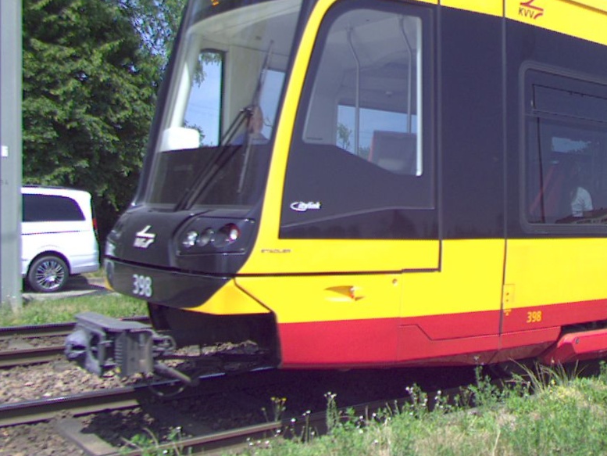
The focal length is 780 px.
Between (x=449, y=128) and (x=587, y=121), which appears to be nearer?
(x=449, y=128)

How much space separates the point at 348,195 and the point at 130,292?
1517mm

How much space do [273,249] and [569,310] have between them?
274 centimetres

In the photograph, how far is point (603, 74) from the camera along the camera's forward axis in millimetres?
6378

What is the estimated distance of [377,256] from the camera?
5112 millimetres

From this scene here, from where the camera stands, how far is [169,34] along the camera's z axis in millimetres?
5850

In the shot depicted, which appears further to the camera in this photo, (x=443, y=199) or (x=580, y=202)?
(x=580, y=202)

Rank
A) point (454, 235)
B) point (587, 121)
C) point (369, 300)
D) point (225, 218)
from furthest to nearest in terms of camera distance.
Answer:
point (587, 121), point (454, 235), point (369, 300), point (225, 218)

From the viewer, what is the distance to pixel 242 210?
4731 millimetres

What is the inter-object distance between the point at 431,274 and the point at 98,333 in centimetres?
220

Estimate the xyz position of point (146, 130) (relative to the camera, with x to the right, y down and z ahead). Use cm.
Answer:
(-114, -69, 578)

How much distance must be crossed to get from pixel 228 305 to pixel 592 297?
330cm

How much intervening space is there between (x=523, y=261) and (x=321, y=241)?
1.77m

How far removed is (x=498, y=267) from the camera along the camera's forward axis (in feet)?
18.5

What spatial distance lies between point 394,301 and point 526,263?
49.3 inches

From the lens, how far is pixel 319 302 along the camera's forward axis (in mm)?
4982

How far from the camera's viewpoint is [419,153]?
522 cm

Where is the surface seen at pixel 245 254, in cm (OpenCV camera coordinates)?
(-35, 15, 477)

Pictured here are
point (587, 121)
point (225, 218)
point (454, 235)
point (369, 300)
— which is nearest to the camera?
point (225, 218)

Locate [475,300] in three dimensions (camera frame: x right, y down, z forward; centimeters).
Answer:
(125, 51, 555)

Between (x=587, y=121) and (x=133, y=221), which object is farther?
(x=587, y=121)

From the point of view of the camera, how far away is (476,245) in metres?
5.51

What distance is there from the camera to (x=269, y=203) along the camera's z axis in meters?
4.84
